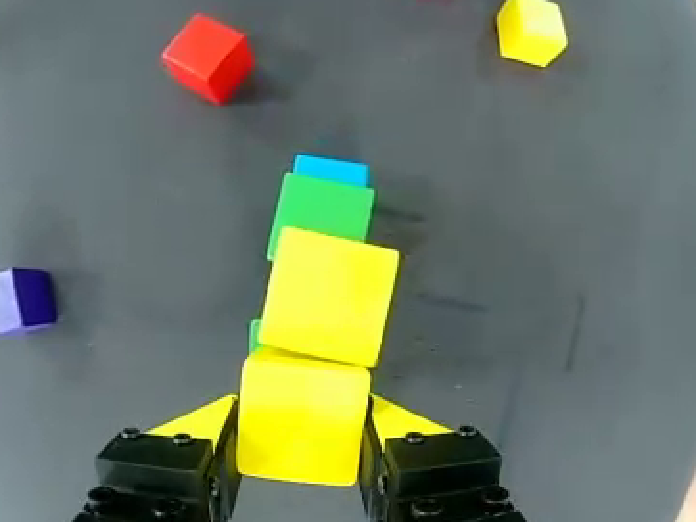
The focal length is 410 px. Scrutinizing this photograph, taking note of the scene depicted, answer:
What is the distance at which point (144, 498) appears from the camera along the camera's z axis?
0.197 feet

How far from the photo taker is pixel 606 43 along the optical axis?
211mm

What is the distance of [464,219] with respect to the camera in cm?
19.4

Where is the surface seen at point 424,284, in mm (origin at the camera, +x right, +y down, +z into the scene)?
(36, 11, 190)

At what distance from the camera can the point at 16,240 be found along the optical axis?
174 mm

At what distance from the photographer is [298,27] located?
0.195 m

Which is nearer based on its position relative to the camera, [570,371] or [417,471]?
[417,471]

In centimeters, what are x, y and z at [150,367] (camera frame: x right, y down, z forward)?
(-9.6, 5.3, 17.7)

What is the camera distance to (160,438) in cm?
7.2

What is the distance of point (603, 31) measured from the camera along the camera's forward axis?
0.212 m

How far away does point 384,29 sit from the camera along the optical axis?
0.650 ft

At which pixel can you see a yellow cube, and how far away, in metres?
(300, 417), 0.084 metres

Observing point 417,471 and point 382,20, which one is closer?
point 417,471

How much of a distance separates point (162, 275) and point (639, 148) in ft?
0.960

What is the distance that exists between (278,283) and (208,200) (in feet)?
0.348

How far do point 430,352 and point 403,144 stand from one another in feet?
0.333

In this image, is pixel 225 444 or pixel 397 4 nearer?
pixel 225 444

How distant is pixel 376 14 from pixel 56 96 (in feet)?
0.641
